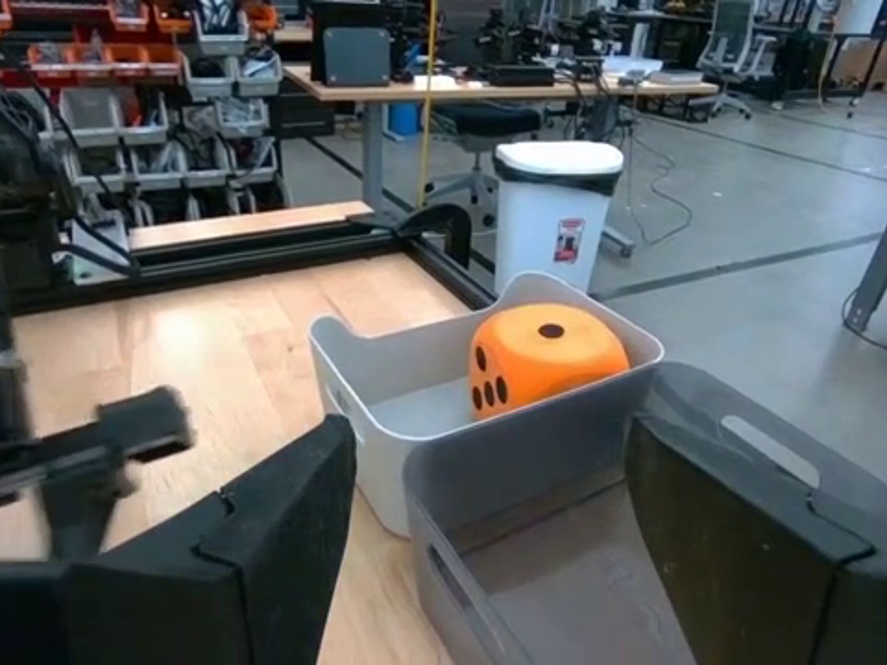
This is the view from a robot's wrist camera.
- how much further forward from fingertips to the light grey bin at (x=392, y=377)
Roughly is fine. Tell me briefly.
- Roughly 295 mm.
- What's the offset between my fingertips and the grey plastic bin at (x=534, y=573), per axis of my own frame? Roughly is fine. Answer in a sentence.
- 46 mm right, 178 mm down and 160 mm forward to get there.
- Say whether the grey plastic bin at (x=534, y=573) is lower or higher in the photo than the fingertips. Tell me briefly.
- The grey plastic bin at (x=534, y=573) is lower in the photo.
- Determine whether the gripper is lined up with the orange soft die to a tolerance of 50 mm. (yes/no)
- no
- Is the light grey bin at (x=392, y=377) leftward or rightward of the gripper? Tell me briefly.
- left
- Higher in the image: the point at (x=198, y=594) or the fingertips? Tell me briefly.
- The fingertips are higher in the image.
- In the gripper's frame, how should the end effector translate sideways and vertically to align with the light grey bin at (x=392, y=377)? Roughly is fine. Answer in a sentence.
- The alignment correction needed for the light grey bin at (x=392, y=377) in the gripper frame is 37 mm left and 124 mm down.
